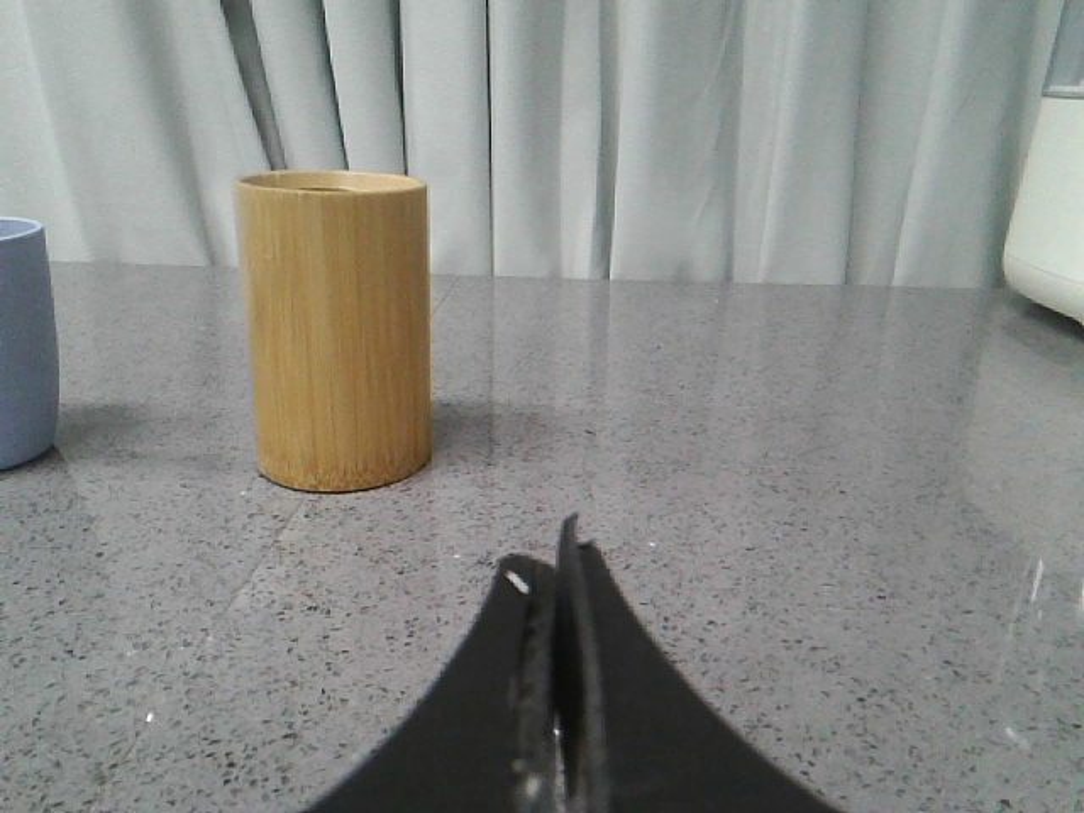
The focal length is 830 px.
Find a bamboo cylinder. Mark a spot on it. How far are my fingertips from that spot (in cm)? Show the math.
Where the fingertips would meet: pixel (558, 615), depth: about 11.7 cm
Bamboo cylinder: pixel (332, 241), depth: about 33.1 cm
Forward = object depth - fingertip depth = 33.1 - 11.7 = 21.4 cm
Right of the fingertips: about -8.4 cm
Down from the fingertips: about -9.0 cm
Total distance = sqrt(forward^2 + right^2 + down^2) = sqrt(21.4^2 + (-8.4)^2 + (-9.0)^2) = 24.7 cm
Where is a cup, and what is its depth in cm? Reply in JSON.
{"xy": [27, 326], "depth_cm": 37.2}
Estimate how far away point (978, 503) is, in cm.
37.0
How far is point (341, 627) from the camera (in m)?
0.280
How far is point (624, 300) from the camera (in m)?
0.703
